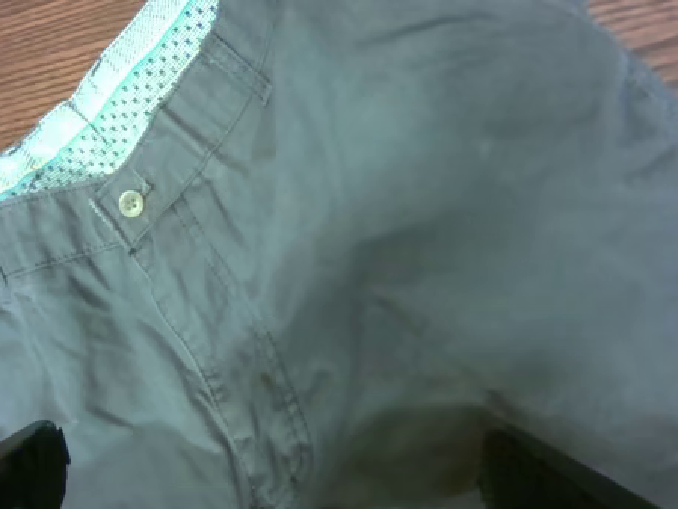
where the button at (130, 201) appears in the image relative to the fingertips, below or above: Above.
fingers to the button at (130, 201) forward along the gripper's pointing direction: 19.2 cm.
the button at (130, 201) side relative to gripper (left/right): Left.
